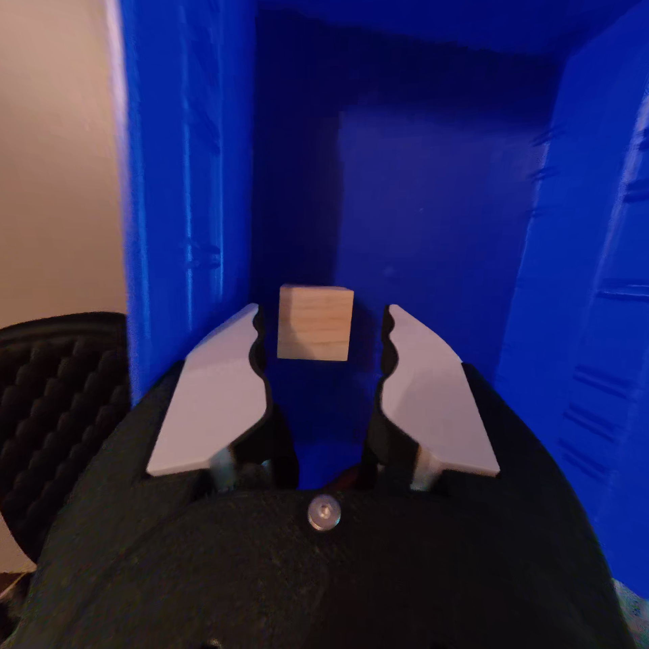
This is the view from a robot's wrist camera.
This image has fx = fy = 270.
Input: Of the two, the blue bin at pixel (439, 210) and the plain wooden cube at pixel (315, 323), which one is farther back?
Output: the blue bin
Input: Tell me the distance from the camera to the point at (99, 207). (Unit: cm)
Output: 16.3 cm
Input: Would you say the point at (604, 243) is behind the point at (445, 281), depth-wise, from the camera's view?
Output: no
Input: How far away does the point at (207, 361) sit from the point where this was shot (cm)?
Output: 9.0 cm
